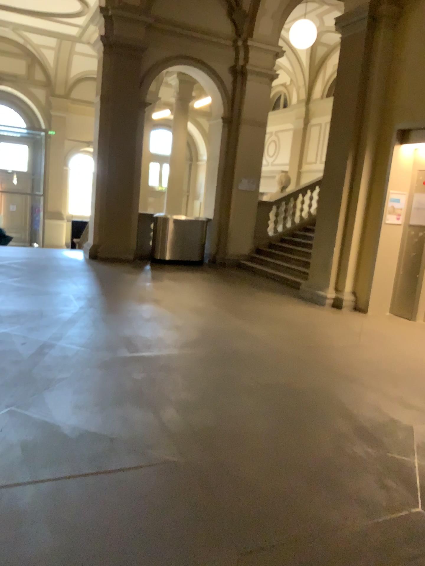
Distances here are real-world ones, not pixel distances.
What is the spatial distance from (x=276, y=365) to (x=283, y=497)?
197cm

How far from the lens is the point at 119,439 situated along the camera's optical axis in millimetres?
2738

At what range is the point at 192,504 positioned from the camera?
7.31 ft

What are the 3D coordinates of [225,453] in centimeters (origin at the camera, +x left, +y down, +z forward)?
(-7, 98, 270)

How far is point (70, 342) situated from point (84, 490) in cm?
222

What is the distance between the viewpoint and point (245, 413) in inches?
127

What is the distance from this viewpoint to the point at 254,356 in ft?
14.7

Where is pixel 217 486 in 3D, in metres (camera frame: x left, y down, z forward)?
(-0.02, 1.03, 2.38)

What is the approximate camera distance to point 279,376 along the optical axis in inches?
158

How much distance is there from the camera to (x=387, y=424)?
3.28 m

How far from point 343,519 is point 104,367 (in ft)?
7.29

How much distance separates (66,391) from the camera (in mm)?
3311

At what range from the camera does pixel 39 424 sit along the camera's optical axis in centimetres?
282

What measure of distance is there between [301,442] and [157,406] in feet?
3.20

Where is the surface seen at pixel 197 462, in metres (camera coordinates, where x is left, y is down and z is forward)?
(0.09, 0.98, 2.59)

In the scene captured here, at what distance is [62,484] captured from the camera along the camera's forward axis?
7.50 feet
